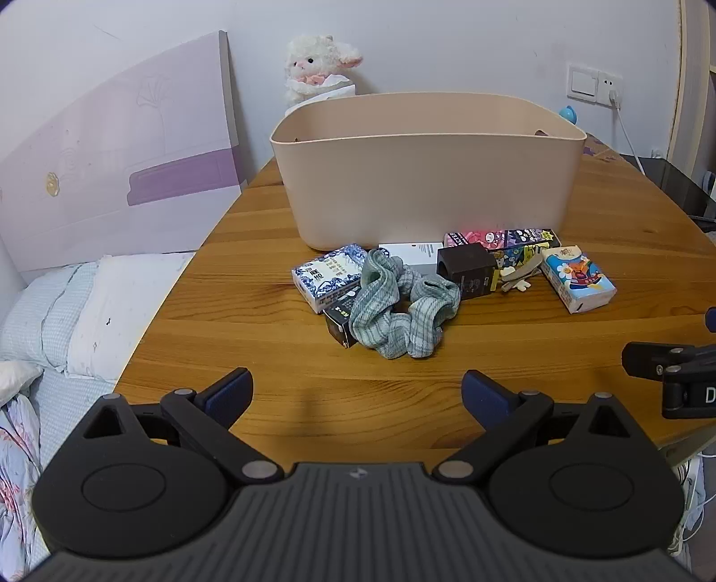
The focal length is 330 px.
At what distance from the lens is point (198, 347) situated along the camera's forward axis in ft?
0.84

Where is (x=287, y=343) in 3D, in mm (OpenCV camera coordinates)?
(-54, 39, 250)

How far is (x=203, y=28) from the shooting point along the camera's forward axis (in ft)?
1.77

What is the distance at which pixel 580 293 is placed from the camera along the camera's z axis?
0.22 metres

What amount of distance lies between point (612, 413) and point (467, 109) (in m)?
0.42

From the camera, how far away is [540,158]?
230 mm

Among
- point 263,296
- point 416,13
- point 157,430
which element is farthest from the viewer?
point 416,13

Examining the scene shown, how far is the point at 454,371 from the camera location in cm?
21.6

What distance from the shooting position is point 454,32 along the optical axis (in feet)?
1.74

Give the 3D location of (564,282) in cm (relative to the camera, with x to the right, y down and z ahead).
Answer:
(16.8, -0.8, 23.6)

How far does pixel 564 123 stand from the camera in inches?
10.47

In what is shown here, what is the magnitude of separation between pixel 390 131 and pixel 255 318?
29.6 cm

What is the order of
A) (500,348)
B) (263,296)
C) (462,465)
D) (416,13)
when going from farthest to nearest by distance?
(416,13)
(263,296)
(500,348)
(462,465)

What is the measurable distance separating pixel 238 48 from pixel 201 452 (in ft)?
2.71

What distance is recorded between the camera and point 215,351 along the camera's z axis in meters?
0.25

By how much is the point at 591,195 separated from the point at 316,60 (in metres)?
0.53

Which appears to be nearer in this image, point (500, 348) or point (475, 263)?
point (500, 348)

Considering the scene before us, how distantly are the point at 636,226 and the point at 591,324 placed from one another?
228 mm

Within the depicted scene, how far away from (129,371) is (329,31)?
72.3 centimetres

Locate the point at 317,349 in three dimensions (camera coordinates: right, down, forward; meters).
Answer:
(-0.031, 0.042, 0.243)

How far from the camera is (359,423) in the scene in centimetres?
19.7
